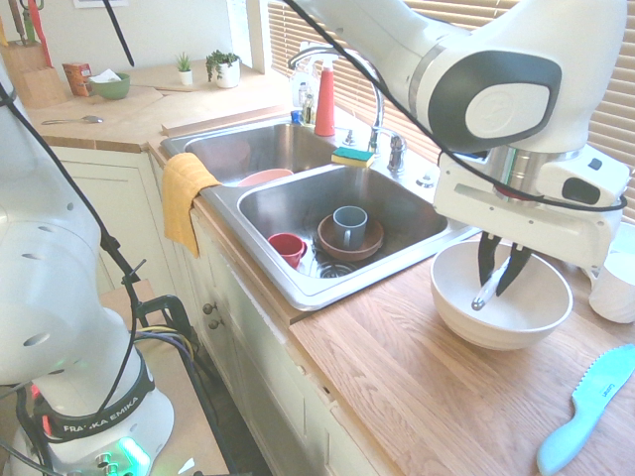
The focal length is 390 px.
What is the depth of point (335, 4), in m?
0.356
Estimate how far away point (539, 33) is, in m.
0.306
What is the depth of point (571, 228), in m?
0.403
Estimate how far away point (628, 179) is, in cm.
36.6
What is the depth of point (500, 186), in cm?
42.6
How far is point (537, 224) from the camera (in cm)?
42.8
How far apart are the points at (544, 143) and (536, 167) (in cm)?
2.4
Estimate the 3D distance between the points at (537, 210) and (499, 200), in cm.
4.0
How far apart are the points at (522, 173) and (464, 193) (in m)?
0.092
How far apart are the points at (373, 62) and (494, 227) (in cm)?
23.7
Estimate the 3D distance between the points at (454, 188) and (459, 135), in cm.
16.0
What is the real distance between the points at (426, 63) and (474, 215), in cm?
21.2
